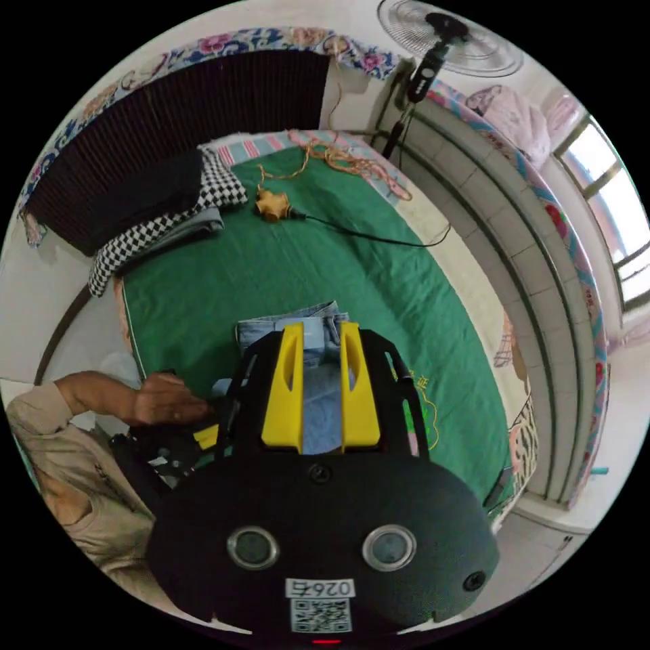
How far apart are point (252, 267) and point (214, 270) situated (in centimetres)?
8.6

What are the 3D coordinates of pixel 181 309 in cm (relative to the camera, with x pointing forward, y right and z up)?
(33.5, -30.6, 4.1)

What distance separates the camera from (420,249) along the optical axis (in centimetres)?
46.0

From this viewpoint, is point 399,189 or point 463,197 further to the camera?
point 463,197

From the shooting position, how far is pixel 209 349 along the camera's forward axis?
33.1 cm

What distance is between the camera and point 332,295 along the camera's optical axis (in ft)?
1.34

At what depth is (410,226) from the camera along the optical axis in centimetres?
49.1

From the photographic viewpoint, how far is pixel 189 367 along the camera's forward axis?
316 millimetres

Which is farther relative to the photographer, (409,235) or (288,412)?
(409,235)

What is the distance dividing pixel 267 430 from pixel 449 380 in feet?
1.58

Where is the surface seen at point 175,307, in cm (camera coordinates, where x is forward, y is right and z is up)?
(33.2, -32.2, 4.4)

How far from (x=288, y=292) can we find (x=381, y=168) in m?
0.62

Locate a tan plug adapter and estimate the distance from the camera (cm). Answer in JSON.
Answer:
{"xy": [273, 203], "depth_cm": 40.4}

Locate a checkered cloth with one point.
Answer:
(169, 217)

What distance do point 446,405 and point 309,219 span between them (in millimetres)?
585

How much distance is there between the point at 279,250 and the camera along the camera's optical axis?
0.41 metres

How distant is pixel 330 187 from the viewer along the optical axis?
1.531ft

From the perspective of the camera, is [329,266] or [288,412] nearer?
[288,412]

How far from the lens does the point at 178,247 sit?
35.0cm
